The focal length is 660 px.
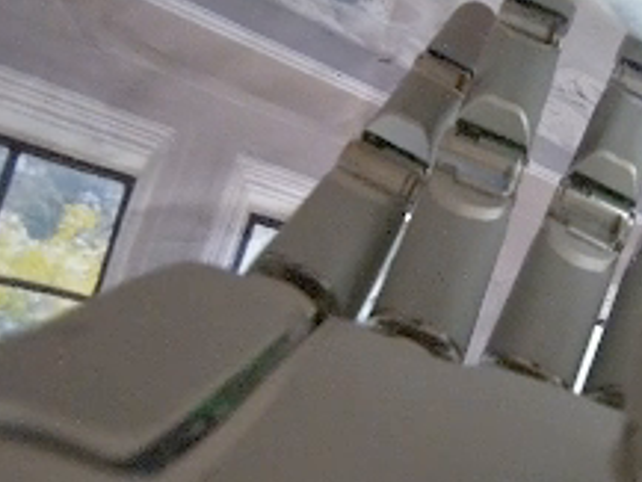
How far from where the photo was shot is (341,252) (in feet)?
0.359

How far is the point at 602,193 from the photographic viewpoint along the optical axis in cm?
12.2

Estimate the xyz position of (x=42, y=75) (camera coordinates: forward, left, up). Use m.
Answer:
(0.413, 0.133, 0.081)

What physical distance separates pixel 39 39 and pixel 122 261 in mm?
116

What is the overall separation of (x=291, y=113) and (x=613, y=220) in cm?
33.9

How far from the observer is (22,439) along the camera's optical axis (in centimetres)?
6.5

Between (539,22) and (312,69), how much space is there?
32.8cm

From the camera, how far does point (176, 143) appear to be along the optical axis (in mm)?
432

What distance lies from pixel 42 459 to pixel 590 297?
0.283 ft

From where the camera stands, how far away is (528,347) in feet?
0.367

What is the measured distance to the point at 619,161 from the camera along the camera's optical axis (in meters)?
0.122

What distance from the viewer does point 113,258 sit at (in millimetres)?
439

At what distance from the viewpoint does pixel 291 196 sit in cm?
45.3

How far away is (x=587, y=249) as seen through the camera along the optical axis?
118 millimetres

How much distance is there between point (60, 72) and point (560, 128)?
32.1 cm

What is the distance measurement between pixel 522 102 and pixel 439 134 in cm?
1.7

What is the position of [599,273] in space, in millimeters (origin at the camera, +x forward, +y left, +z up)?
(117, -52, -6)

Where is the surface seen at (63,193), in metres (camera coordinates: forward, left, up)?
(0.426, 0.127, 0.025)
